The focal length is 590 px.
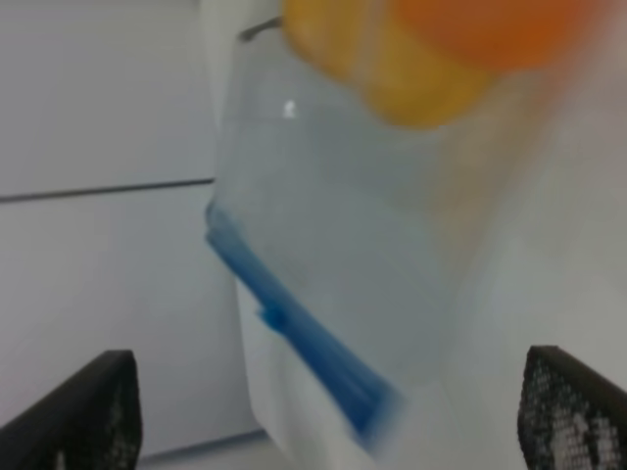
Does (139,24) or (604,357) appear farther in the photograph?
(139,24)

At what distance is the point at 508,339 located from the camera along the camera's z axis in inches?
9.76

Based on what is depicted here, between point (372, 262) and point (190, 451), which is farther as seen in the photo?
point (190, 451)

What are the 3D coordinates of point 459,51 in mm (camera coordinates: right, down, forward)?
(48, -61, 194)

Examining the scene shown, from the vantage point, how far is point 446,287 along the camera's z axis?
285 millimetres

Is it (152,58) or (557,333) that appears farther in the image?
(152,58)

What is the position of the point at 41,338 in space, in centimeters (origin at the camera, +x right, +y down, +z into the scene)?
(-34.8, 12.8, 76.9)

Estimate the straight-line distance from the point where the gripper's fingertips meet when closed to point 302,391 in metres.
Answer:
0.43

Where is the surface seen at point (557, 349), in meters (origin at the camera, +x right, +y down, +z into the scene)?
(0.047, 0.021, 0.114)

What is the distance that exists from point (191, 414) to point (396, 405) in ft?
1.83

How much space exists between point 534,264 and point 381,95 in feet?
0.29

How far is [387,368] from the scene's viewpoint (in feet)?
1.17

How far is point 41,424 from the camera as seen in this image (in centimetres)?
8.8

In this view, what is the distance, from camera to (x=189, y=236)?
32.33 inches

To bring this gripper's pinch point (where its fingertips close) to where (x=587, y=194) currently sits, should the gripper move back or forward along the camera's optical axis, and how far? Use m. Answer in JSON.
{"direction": "forward", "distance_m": 0.079}

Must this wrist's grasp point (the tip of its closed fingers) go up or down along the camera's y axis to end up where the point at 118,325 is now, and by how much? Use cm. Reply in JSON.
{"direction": "down", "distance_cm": 8.6}

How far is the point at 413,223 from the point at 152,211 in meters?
0.57

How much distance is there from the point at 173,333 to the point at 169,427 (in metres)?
0.14

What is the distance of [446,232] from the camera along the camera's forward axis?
0.28 metres

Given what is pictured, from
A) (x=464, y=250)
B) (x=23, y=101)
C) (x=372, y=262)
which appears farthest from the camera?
(x=23, y=101)

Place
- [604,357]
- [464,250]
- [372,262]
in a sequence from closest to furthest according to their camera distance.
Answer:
[604,357] → [464,250] → [372,262]

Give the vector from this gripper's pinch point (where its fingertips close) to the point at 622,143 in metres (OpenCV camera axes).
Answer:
(0.090, -0.060, 0.063)

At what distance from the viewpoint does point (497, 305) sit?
0.825 ft

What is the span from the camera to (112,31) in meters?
0.78

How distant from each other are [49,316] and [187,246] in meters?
0.20

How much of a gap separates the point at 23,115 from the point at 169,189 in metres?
0.20

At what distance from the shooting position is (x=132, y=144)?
797 mm
